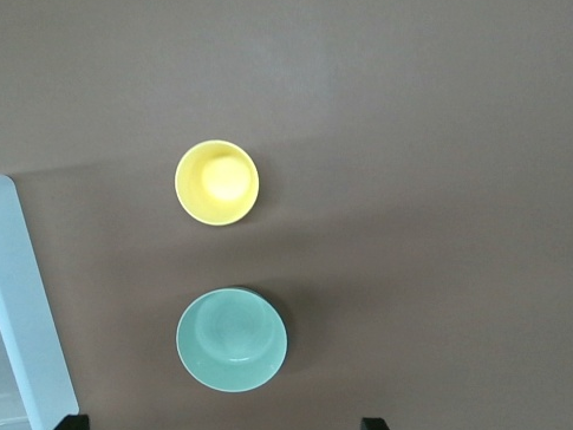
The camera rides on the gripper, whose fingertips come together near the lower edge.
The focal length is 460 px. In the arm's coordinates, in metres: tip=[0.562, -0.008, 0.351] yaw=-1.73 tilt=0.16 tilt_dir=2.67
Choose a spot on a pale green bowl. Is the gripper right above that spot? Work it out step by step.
Pale green bowl: pixel (230, 330)
Where the gripper would land: (263, 230)
Error right in the picture ~ -0.040 m
Error up in the picture ~ -0.118 m
Picture right, in the arm's axes = (cos(yaw), sin(yaw)) = (cos(-1.73), sin(-1.73)) = (-0.159, -0.987)
Picture up, in the arm's axes = (-sin(yaw), cos(yaw)) = (0.987, -0.159)
Move = error right * picture right + error up * picture up = -0.040 * (-0.159, -0.987) + (-0.118) * (0.987, -0.159) = (-0.110, 0.058) m
New position = tip + move = (0.562, -0.008) + (-0.110, 0.058) = (0.452, 0.050) m
Distance to move = sqrt((-0.110)**2 + 0.058**2) = 0.124 m
Lined up (within 0.02 m)? 0.124 >= 0.02, so no
